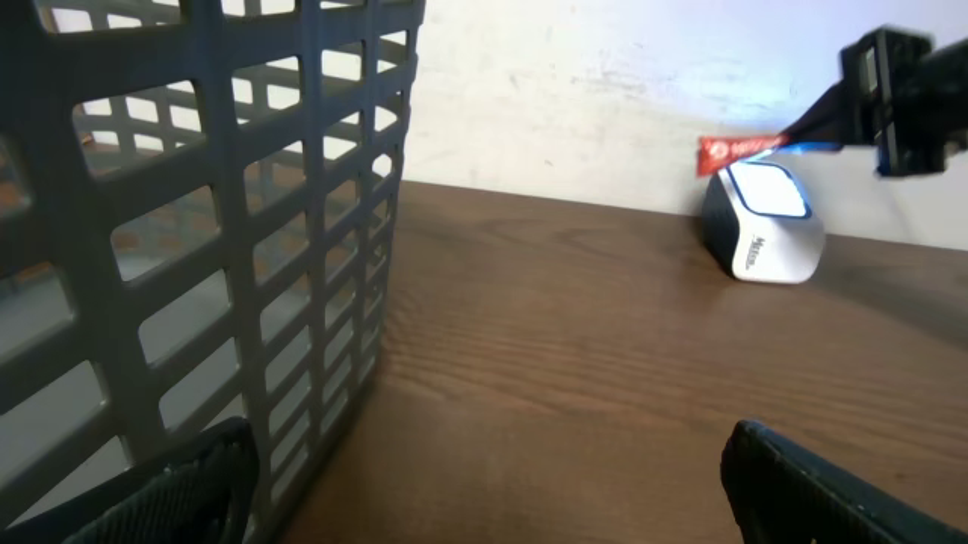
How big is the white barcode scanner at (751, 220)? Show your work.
True size ≈ 11.6 cm
Endpoints: (701, 218), (822, 225)
Size in pixels = √((822 - 701)² + (225 - 218)²) = 121 px
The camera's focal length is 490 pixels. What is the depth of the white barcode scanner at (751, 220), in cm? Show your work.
Distance from the camera = focal length × true size / size in pixels = 490 × 11.6 / 121 = 47.0 cm
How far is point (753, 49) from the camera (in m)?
0.51
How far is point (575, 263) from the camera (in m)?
0.49
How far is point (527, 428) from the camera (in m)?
0.31
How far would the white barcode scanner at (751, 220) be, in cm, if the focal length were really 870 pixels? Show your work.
Distance from the camera = focal length × true size / size in pixels = 870 × 11.6 / 121 = 83.4 cm
